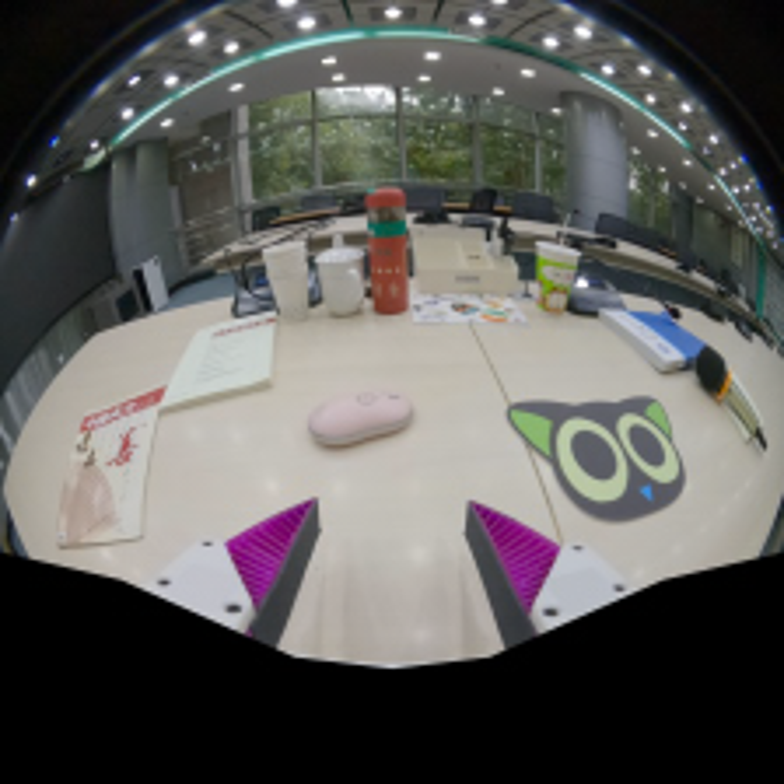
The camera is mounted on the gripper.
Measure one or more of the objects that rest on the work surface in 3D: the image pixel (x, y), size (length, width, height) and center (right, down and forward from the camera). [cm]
1. pink computer mouse: [376, 414], [9.9, 3.9, 3.0], [-2.9, 2.9, 29.7] cm

